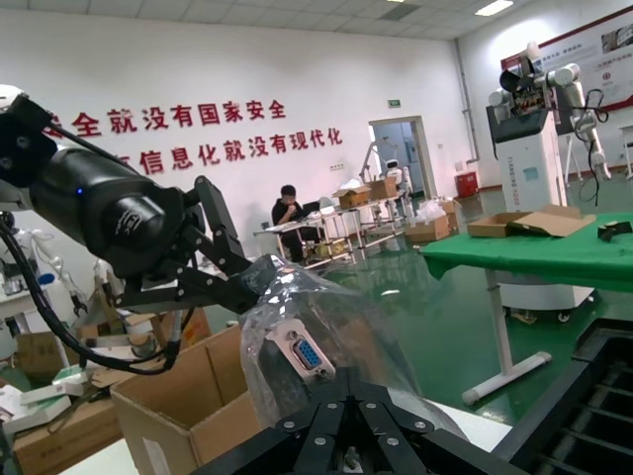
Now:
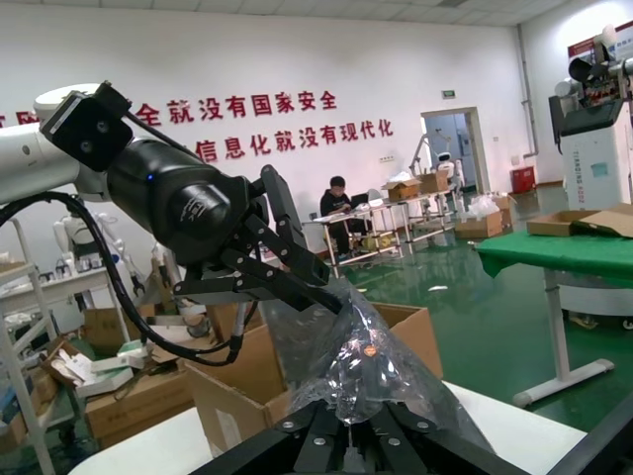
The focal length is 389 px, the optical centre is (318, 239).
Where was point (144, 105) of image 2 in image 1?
[82, 114]
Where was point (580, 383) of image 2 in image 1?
[522, 376]
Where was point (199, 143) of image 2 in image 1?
[143, 154]
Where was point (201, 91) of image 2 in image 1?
[143, 100]
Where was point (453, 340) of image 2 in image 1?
[405, 343]
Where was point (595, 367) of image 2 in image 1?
[535, 360]
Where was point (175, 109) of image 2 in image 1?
[116, 118]
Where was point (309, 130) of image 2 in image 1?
[258, 139]
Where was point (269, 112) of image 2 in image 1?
[217, 121]
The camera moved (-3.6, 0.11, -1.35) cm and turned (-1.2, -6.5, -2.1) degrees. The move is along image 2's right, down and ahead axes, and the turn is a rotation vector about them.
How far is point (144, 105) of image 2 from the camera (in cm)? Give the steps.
In image 1: (82, 114)
Lens distortion: small
With the camera's turn undone = (82, 114) rotated by (1.2, 6.5, 2.1) degrees = (142, 105)
Parallax in x = 142 - 144 = -2 px, too small to triangulate
Depth by eye ≈ 450.7 cm
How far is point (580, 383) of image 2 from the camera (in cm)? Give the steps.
In image 1: (522, 376)
Lens distortion: small
With the camera's turn undone = (522, 376) rotated by (1.2, 6.5, 2.1) degrees = (575, 385)
Parallax in x = 575 - 580 = -5 px, too small to triangulate
Depth by eye ≈ 173.8 cm
